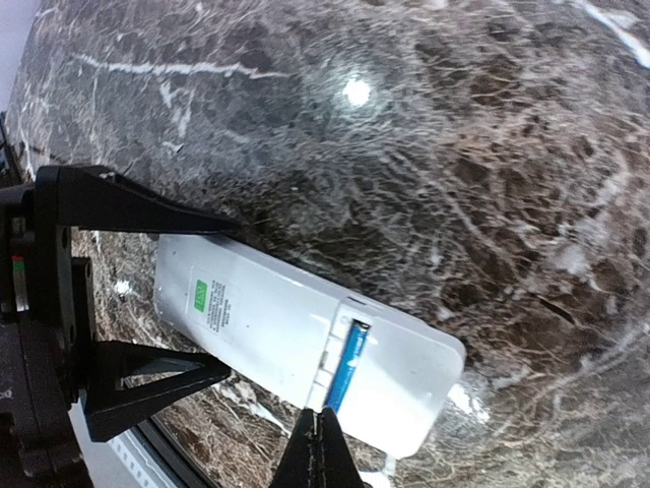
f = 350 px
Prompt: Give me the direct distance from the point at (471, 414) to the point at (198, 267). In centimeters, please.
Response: about 13.5 cm

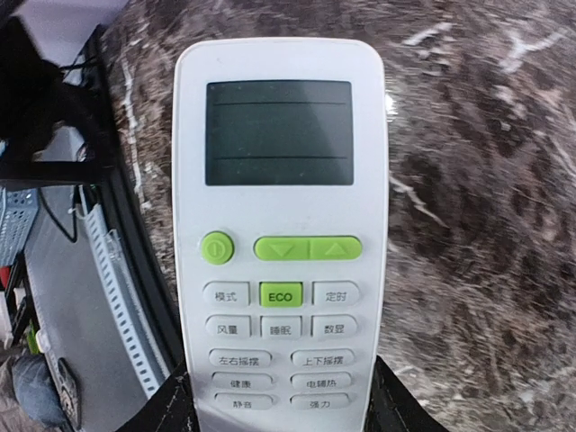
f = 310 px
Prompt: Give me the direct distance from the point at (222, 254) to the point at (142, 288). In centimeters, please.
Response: about 28.5 cm

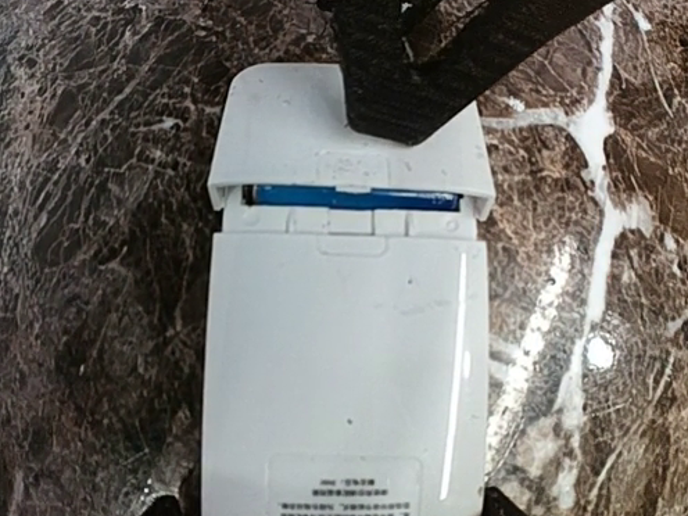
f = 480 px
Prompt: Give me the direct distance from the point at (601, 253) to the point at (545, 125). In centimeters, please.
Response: about 3.6 cm

